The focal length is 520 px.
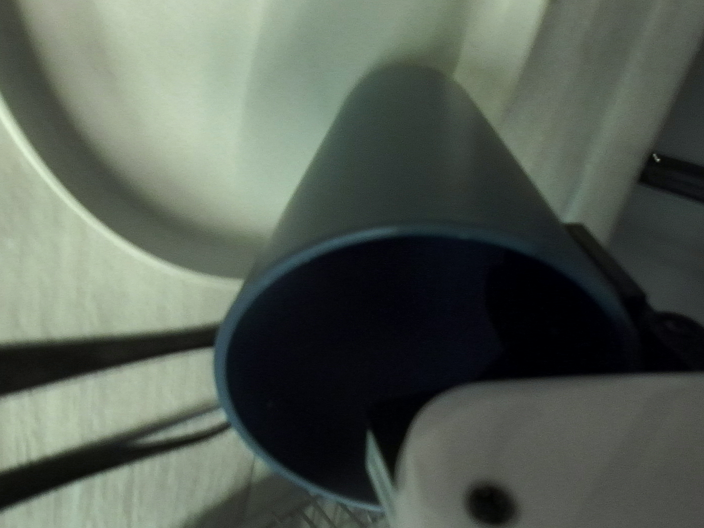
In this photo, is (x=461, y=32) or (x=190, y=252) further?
(x=461, y=32)

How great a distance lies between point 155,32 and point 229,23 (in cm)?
2.7

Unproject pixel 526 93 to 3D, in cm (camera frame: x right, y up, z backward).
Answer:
(11.0, 10.8, -34.1)

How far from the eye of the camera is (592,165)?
0.473 m

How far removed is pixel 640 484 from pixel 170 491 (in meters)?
0.264

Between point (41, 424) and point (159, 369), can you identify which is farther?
point (159, 369)

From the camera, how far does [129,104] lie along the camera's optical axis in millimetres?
168

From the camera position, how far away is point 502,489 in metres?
0.071

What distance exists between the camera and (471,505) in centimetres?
7.0

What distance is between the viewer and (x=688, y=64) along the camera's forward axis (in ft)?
1.712

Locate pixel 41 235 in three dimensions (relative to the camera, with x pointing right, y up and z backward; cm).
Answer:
(-10.3, 0.9, -17.2)

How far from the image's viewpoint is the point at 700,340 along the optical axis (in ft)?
0.396

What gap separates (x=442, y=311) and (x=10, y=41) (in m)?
0.143

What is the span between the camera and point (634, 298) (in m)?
0.134

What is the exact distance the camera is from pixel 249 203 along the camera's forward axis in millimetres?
220

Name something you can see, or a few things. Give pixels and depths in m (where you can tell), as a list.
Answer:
- spoon (90, 459): 0.231 m
- plate (164, 110): 0.178 m
- knife (69, 363): 0.200 m
- dark blue cup (413, 242)

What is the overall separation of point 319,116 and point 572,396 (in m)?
0.173

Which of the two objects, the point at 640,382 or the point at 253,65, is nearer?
the point at 640,382
